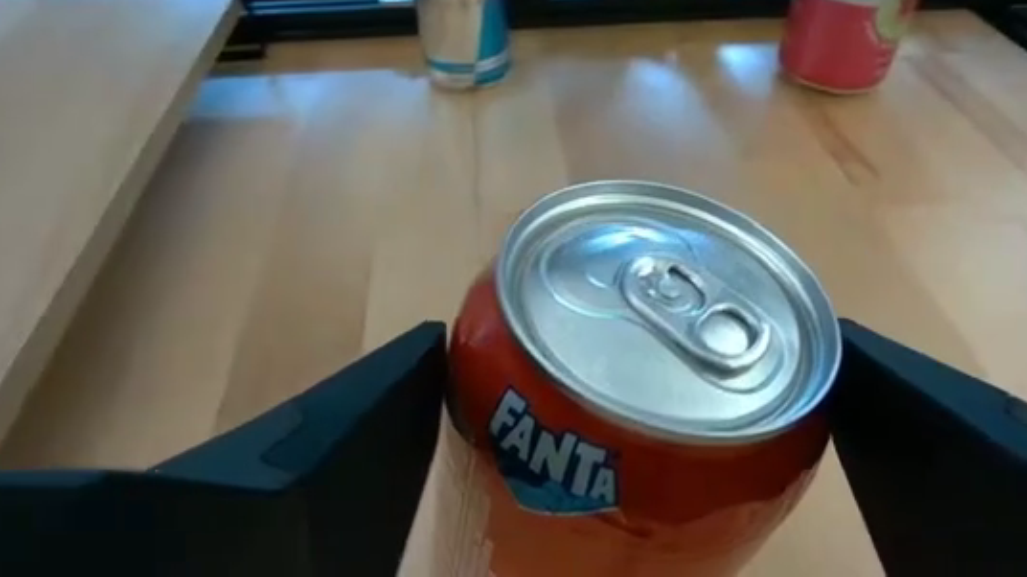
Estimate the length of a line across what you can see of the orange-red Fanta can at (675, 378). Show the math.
Physical size ~ 5.5 cm
Opposite edges: (449, 378), (834, 378)
Size in the image = 834 - 449 = 385 px
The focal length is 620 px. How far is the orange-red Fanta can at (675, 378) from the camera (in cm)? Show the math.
Depth = focal length * physical size / size in the image = 620 * 5.5 / 385 = 8.9 cm
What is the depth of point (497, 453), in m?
0.09
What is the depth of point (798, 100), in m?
0.37
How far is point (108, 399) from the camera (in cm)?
21.9
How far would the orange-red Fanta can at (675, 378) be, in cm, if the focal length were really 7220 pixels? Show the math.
Depth = focal length * physical size / size in the image = 7220 * 5.5 / 385 = 103.1 cm
